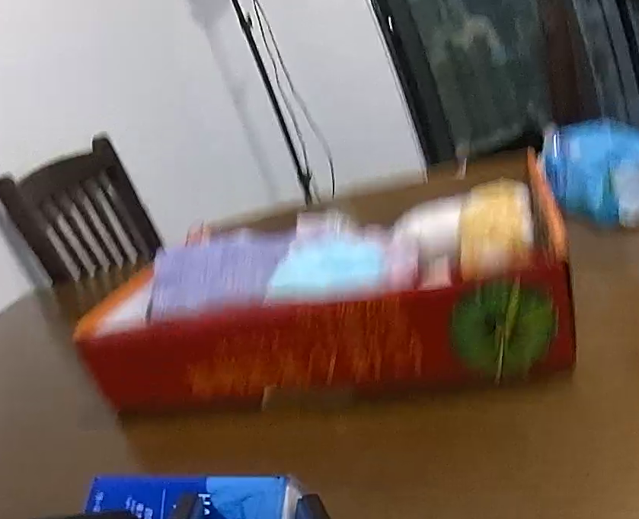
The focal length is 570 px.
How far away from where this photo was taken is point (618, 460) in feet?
0.680

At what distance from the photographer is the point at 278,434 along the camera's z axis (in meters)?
0.304

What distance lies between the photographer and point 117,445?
0.345 meters

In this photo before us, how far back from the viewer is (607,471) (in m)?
0.205

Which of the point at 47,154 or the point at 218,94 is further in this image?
the point at 218,94

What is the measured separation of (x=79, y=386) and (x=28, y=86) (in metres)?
0.934

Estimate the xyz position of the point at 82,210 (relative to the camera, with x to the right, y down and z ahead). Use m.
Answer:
(-0.497, -0.120, 1.137)

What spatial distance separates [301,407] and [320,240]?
135mm

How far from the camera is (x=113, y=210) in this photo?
1.243 m

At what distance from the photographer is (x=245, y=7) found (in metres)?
1.783

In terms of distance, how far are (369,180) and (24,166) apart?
47.46 inches

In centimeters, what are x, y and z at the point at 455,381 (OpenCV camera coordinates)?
(7.4, 6.3, 29.5)

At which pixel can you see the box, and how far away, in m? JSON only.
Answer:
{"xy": [324, 351], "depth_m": 0.308}

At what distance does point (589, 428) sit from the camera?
0.232 m

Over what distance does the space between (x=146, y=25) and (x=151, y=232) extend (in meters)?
0.746

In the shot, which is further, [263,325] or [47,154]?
[47,154]

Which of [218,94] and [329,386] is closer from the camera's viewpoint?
[329,386]

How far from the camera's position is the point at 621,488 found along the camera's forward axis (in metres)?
0.193

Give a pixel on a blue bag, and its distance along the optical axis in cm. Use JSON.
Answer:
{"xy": [621, 181], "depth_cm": 42.6}

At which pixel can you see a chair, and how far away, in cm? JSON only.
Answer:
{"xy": [81, 221], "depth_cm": 112.3}
